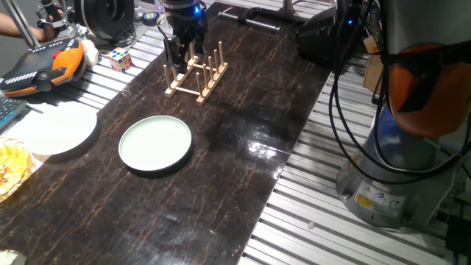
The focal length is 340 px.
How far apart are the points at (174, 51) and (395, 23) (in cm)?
43.6
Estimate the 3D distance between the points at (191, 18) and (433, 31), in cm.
45.3
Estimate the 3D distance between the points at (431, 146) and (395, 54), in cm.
14.6
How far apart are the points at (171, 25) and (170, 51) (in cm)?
5.4
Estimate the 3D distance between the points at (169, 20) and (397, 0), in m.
0.447
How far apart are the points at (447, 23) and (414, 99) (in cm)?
10.4
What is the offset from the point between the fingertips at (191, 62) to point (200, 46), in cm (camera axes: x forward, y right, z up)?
0.8, 2.1, 4.2
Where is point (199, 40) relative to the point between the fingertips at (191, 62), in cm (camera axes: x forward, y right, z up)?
-0.3, 2.0, 5.1
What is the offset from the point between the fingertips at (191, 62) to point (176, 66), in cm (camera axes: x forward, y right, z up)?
-4.8, -2.9, -2.0
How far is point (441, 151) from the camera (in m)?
0.505
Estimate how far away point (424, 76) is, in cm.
46.0
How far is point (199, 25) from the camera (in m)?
0.820
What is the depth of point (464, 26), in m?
0.425
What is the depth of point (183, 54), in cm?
76.2
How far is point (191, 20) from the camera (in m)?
0.710
